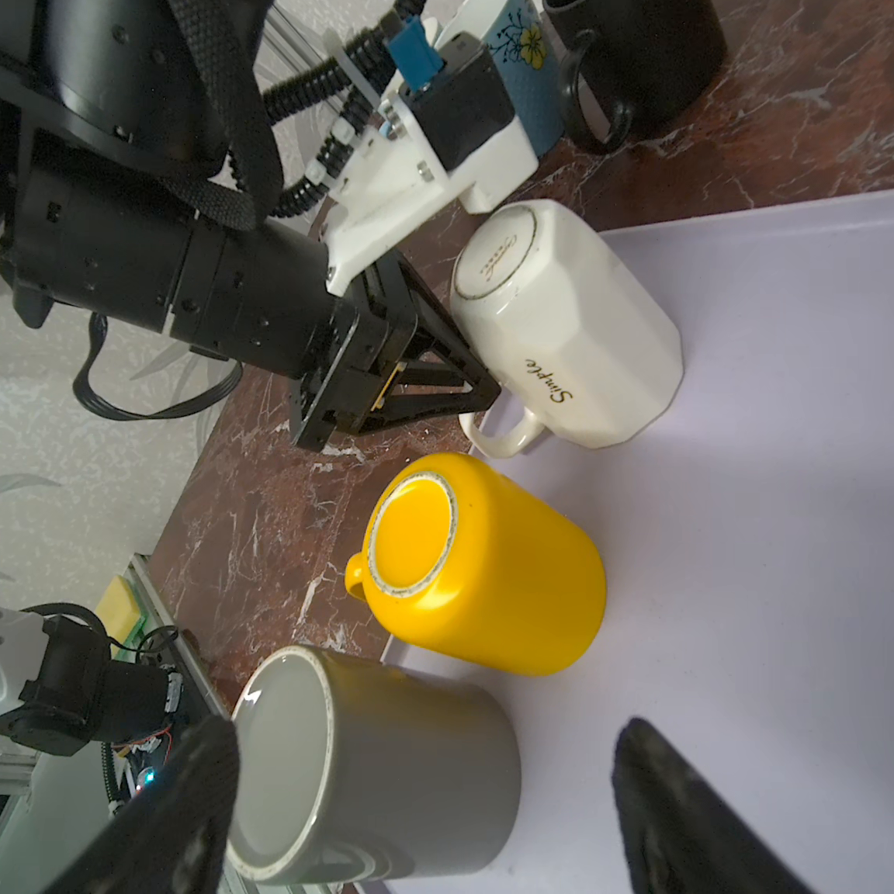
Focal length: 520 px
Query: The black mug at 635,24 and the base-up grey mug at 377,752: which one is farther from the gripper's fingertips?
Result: black mug
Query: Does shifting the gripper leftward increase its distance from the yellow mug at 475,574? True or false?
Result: true
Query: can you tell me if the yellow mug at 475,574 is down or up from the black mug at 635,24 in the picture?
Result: down
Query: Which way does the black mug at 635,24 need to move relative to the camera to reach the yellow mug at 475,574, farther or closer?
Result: closer
